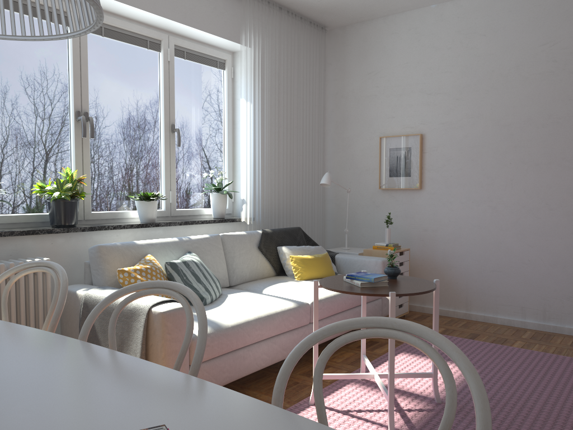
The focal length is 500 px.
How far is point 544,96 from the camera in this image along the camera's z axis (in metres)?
4.10

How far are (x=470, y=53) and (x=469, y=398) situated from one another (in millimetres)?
3075

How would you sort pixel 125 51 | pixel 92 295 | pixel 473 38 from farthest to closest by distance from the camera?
pixel 473 38, pixel 125 51, pixel 92 295

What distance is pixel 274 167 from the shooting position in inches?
182

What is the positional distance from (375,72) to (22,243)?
363 cm

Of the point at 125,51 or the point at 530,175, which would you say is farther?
the point at 530,175

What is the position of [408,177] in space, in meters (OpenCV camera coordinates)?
(1.18, -0.45, 4.81)

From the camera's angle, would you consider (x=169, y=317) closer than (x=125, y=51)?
Yes

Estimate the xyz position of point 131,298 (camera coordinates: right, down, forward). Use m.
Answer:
(-0.41, 0.20, 1.31)

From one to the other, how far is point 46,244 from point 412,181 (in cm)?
325

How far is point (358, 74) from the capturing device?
5.14 m

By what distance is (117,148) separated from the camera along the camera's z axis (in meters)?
3.68

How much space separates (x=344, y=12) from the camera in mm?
4805

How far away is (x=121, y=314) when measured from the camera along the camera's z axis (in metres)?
2.51

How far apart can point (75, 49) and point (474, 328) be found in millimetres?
3777

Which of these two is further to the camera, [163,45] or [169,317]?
[163,45]

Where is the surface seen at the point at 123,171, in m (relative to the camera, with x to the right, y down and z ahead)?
(-1.22, -0.39, 3.74)

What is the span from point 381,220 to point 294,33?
2026 millimetres

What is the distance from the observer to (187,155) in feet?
13.9

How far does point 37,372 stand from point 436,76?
4414 mm

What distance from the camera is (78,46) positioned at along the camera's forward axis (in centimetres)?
337

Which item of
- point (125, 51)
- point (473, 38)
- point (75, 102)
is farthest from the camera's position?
point (473, 38)

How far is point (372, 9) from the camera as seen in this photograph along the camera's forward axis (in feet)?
15.5
